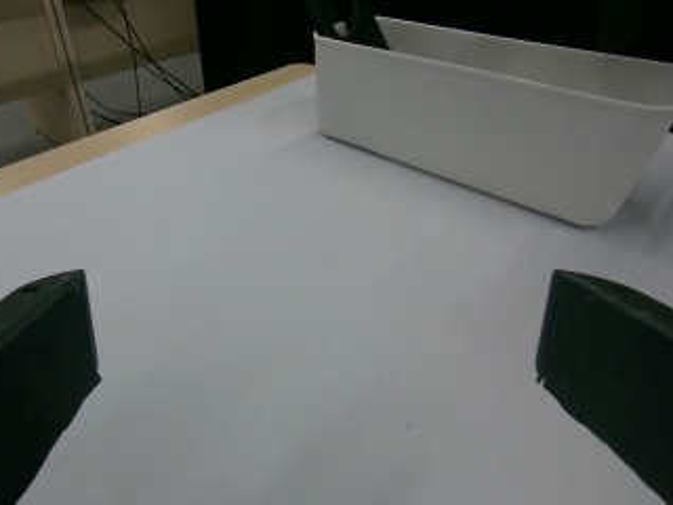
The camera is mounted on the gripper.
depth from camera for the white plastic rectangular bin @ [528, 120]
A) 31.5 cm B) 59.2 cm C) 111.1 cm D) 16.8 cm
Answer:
A
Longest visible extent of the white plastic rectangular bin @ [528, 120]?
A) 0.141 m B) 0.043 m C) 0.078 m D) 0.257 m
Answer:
D
